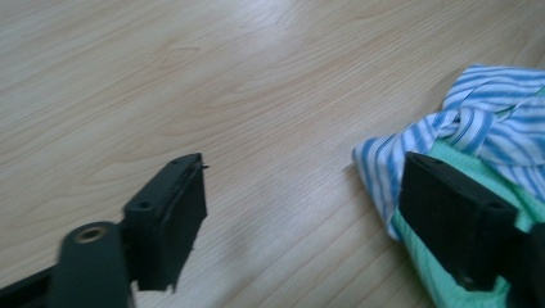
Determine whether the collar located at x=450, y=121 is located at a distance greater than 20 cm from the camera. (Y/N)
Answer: N
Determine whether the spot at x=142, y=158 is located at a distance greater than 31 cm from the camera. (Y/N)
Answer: N
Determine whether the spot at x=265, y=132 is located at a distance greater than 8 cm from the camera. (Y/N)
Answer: Y
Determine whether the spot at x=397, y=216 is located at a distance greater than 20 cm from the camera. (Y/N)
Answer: N
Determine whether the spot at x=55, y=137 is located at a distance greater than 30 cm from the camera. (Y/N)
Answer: N
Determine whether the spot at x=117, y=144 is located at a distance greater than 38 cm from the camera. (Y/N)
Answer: N
